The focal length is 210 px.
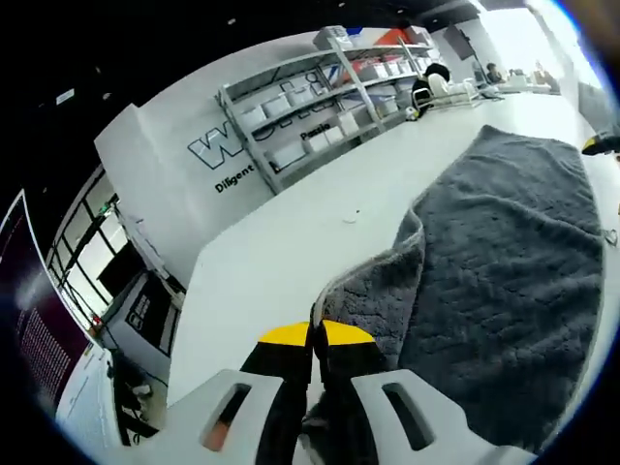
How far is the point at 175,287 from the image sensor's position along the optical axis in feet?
6.49

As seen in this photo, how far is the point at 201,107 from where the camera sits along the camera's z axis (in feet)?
6.38

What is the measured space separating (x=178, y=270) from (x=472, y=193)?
2664 mm

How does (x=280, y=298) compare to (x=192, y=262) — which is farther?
(x=192, y=262)

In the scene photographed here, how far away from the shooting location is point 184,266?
2.10 m

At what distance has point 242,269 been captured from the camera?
447 mm

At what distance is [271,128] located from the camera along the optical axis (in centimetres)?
238.1

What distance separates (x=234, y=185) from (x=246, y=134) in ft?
2.62

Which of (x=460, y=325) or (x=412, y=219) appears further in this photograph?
(x=412, y=219)

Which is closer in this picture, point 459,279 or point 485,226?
point 459,279

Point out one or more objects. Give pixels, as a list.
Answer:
- towel (513, 262)

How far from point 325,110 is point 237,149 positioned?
4.501 ft

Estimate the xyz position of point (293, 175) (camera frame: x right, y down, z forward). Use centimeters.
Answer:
(-25.8, -68.2, 245.1)

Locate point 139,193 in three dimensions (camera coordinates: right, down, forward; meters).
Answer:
(-2.031, -0.444, 1.708)

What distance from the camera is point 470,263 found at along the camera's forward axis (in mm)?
167

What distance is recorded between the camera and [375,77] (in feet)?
7.34

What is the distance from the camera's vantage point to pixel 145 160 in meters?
1.70

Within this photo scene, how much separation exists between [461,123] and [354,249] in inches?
29.89
